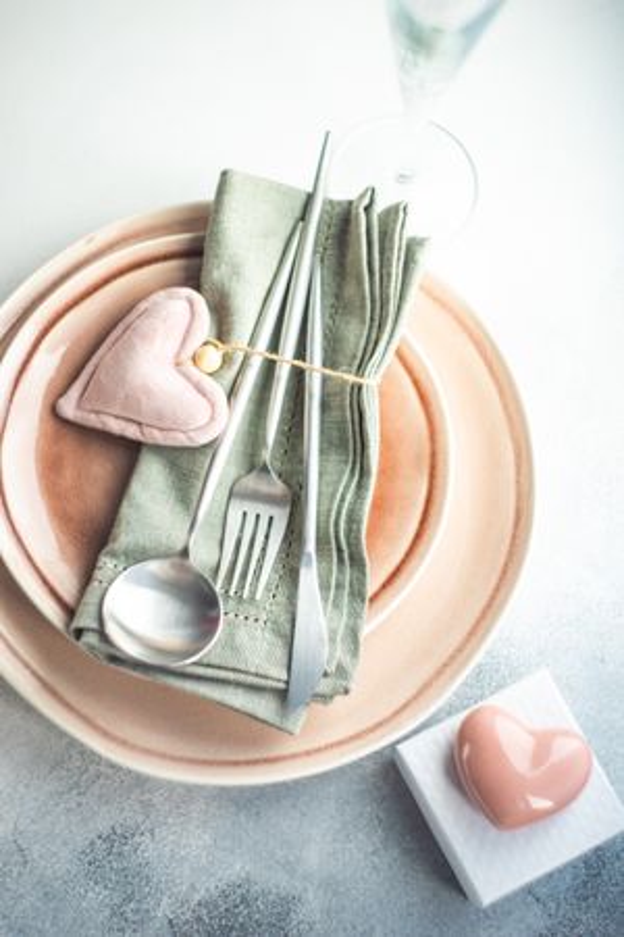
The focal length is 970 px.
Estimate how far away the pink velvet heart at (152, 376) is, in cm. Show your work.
Edges: (55, 404), (227, 404)
True size ~ 9.1 cm
Size in pixels = 227 - 55 = 172 px
Distance from the camera = focal length * true size / size in pixels = 970 * 9.1 / 172 = 51.3 cm
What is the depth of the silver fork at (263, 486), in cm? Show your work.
Edges: (328, 132), (234, 596)
True size ~ 25.1 cm
Size in pixels = sqrt((328 - 234)**2 + (596 - 132)**2) = 473 px
Distance from the camera = focal length * true size / size in pixels = 970 * 25.1 / 473 = 51.5 cm
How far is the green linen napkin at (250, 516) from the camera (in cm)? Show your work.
Edges: (370, 187), (201, 693)
True size ~ 28.6 cm
Size in pixels = sqrt((370 - 201)**2 + (693 - 187)**2) = 533 px
Distance from the camera = focal length * true size / size in pixels = 970 * 28.6 / 533 = 52.0 cm
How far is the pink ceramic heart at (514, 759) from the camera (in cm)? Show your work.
Edges: (454, 766), (593, 766)
True size ~ 7.8 cm
Size in pixels = 593 - 454 = 139 px
Distance from the camera = focal length * true size / size in pixels = 970 * 7.8 / 139 = 54.4 cm
